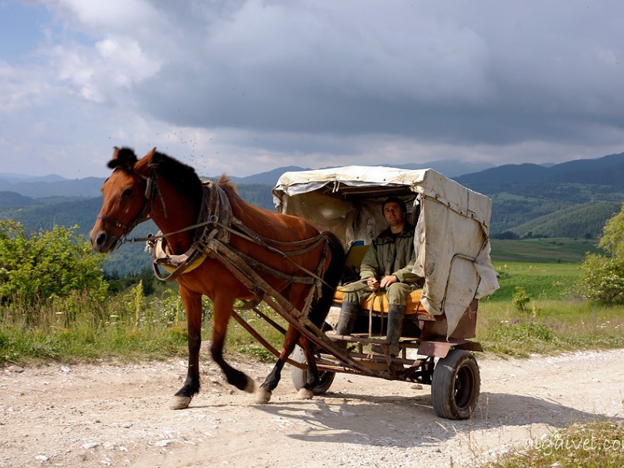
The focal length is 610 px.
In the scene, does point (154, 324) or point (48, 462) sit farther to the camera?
point (154, 324)

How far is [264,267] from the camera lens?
18.9 ft

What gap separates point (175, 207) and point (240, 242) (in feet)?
2.25

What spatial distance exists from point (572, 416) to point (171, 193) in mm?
5224

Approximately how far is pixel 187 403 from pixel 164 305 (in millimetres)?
6265

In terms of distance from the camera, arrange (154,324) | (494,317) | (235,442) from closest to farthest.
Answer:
(235,442)
(154,324)
(494,317)

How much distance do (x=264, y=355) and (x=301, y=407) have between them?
2837mm

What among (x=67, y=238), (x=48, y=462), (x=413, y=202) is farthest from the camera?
(x=67, y=238)

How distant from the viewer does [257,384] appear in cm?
796

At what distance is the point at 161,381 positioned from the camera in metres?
7.23

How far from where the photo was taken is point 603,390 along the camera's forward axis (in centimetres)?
910

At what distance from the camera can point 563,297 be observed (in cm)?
3736

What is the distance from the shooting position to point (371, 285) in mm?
6739

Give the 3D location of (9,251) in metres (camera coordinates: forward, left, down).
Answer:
(13.24, 6.60, 0.38)

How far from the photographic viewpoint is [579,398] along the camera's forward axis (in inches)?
331

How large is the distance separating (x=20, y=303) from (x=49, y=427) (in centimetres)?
511

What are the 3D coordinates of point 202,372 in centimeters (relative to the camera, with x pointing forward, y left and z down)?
(779, 140, 177)

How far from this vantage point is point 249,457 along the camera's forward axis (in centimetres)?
463

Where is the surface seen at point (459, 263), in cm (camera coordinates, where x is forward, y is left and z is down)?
(669, -161, 32)

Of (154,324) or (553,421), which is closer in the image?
(553,421)

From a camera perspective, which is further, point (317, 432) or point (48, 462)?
point (317, 432)

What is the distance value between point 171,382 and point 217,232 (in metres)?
2.74

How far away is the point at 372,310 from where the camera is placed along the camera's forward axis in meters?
6.80
